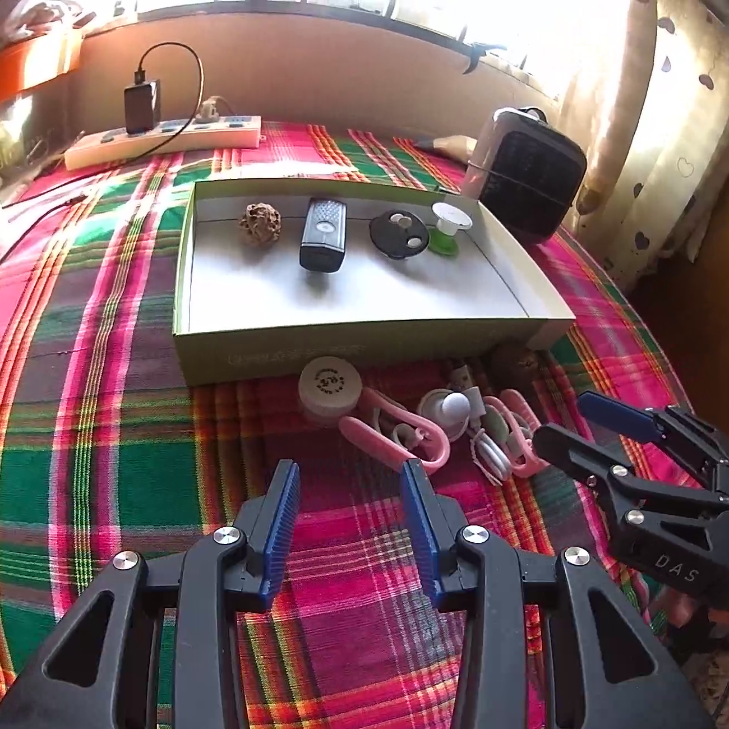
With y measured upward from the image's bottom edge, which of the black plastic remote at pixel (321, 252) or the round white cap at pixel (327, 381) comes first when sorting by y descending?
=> the black plastic remote
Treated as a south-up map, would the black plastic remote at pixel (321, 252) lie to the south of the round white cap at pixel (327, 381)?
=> yes
